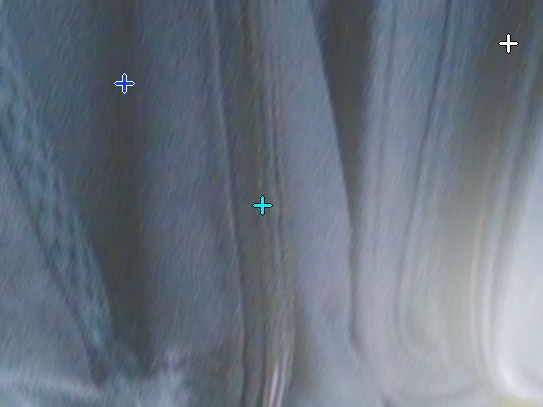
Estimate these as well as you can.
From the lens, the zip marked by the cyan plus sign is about 11 cm away.
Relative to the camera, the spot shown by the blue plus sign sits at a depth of 11 cm.
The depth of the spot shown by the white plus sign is 13 cm.
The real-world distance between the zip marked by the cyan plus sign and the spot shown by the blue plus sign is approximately 3 cm.
